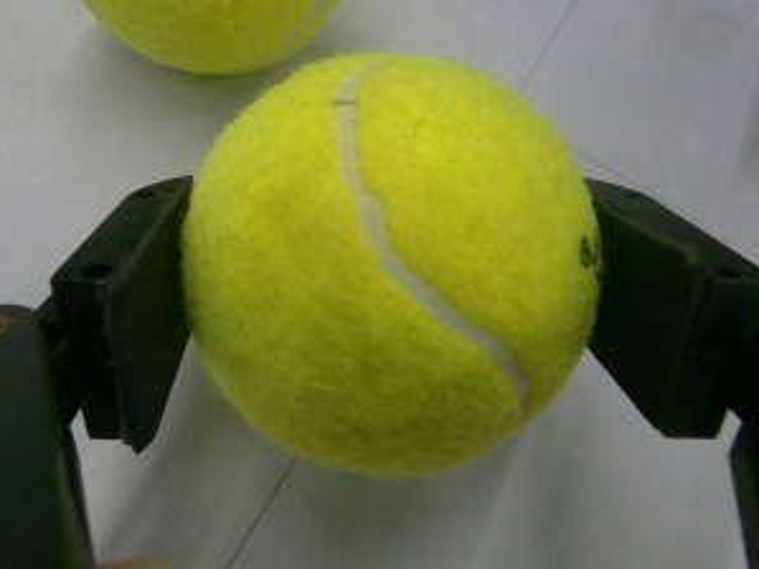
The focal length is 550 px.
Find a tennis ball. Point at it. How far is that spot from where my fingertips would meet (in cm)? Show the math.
Where the fingertips would meet: at (369, 240), depth: about 10.8 cm
Tennis ball: at (392, 242), depth: about 7.1 cm
Forward = object depth - fingertip depth = 7.1 - 10.8 = -3.7 cm
Right of the fingertips: about 0.1 cm
Down from the fingertips: about 0.2 cm
Total distance = sqrt(forward^2 + right^2 + down^2) = sqrt((-3.7)^2 + 0.1^2 + 0.2^2) = 3.7 cm
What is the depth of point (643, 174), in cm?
15.6
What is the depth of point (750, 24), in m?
0.191
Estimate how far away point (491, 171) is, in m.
0.075
